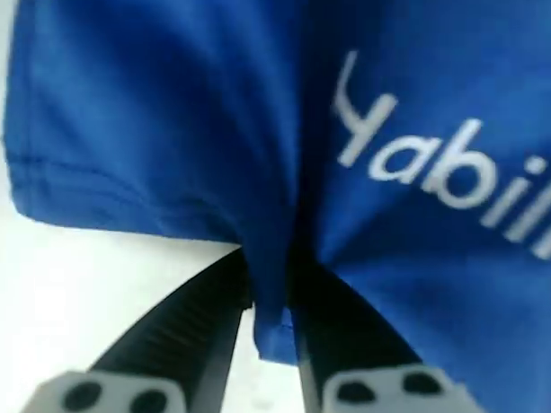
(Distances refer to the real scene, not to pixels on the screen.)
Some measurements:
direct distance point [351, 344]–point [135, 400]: 4.5 centimetres.
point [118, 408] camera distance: 7.0 centimetres.
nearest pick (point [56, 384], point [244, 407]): Point [56, 384].
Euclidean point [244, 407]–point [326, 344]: 7.4 centimetres.
